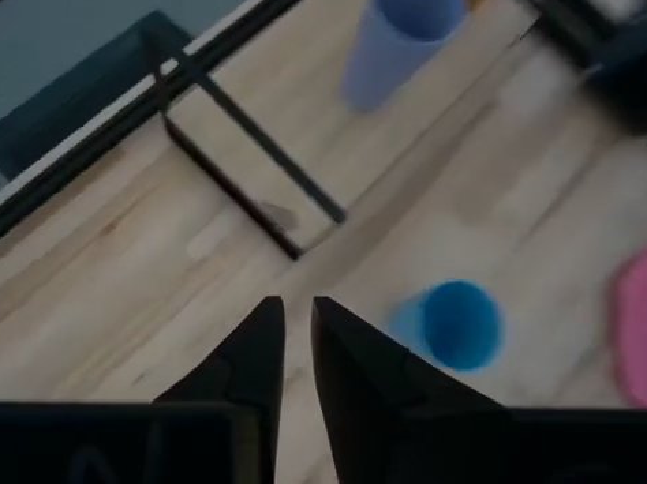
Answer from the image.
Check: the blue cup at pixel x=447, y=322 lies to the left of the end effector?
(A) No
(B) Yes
(A)
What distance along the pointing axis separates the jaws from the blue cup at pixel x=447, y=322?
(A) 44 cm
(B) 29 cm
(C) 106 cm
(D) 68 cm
(B)
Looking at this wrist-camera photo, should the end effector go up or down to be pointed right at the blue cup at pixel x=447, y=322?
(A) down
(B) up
(A)
